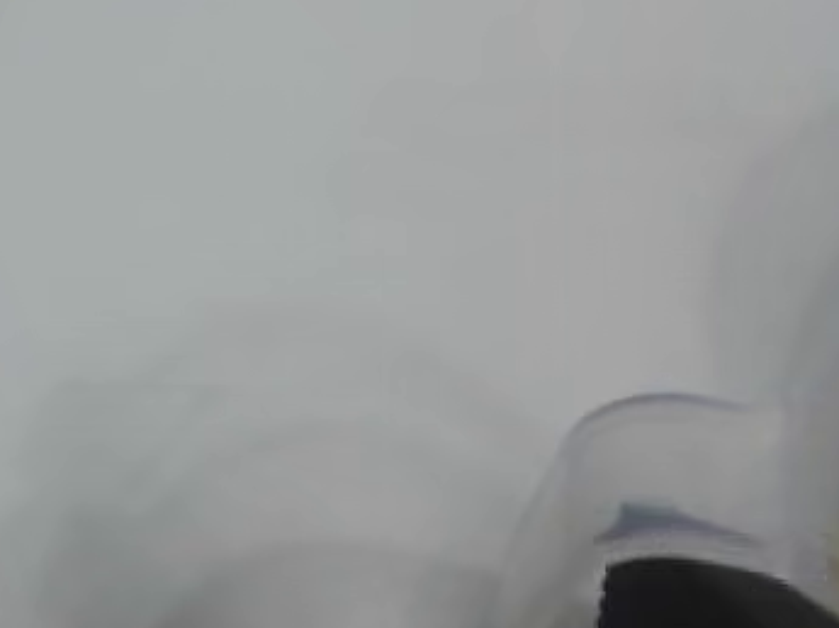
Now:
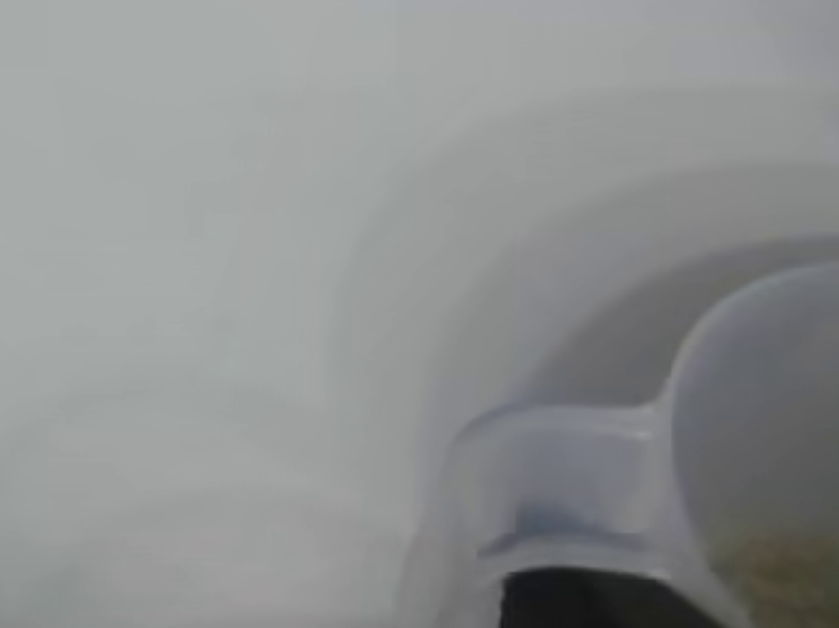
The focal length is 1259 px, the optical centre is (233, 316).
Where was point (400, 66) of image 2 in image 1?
[785, 24]
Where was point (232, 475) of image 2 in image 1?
[600, 368]
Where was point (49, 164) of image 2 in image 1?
[442, 75]
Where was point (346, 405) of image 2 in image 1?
[712, 325]
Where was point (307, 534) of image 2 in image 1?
[668, 429]
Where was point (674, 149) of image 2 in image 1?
out of view
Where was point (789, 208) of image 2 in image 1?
out of view
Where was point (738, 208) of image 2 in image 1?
out of view
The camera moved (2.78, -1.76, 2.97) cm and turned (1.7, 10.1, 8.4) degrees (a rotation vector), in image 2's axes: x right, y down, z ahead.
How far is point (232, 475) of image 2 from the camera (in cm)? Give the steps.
Match in image 1: (600, 368)
Lens distortion: small
Corrected for the turn = (600, 368) rotated by (-1.7, -10.1, -8.4) degrees = (376, 367)
Parallax in x = 376 − 232 = 144 px
Pixels from centre = 376 − 233 = 143 px
Depth = (focal length × move right − pixels from centre × move ahead) / parallax = (1259 × 2.78 − 143 × 2.97) / 144 = (3500.02 − 424.71) / 144 = 3075.31 / 144 = 21.4 cm
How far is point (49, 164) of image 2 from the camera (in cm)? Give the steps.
Match in image 1: (442, 75)
Lens distortion: small
Corrected for the turn = (442, 75) rotated by (-1.7, -10.1, -8.4) degrees = (184, 105)
Parallax in x = 184 − 49 = 135 px
Pixels from centre = 184 − 233 = -49 px
Depth = (focal length × move right − pixels from centre × move ahead) / parallax = (1259 × 2.78 − (-49) × 2.97) / 135 = (3500.02 − (-145.53)) / 135 = 3645.55 / 135 = 27.0 cm
